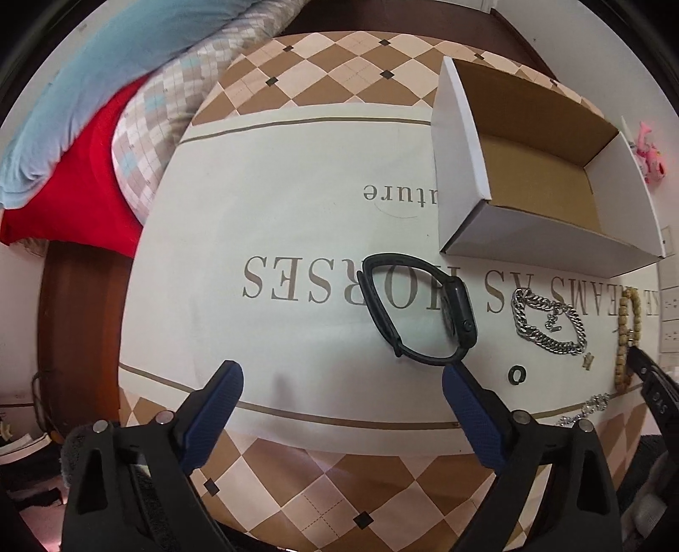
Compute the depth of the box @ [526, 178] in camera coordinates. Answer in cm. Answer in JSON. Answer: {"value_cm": 15.9}
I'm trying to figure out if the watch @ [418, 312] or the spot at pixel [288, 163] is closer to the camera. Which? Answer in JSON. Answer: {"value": "watch @ [418, 312]"}
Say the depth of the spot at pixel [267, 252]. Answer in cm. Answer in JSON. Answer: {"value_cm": 17.1}
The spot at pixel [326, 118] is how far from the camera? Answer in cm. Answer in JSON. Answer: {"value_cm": 18.8}
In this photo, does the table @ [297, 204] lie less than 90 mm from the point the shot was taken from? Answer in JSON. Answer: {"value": false}
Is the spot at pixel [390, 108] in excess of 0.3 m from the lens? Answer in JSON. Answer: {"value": false}
